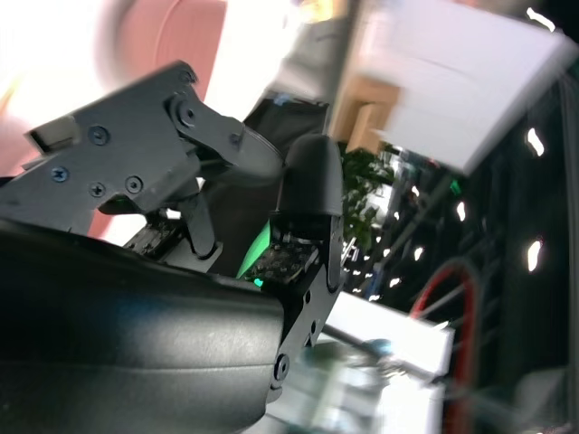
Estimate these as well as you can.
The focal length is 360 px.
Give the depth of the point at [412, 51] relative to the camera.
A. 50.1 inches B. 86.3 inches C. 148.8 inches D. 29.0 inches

B.

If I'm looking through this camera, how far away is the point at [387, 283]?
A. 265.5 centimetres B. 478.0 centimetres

B.

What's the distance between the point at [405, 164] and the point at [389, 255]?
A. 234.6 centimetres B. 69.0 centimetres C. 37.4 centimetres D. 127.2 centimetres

D.

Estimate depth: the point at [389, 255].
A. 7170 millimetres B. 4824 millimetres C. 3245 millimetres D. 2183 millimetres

B.

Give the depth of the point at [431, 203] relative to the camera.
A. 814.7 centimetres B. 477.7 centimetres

B.

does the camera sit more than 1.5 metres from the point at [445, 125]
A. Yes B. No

A.

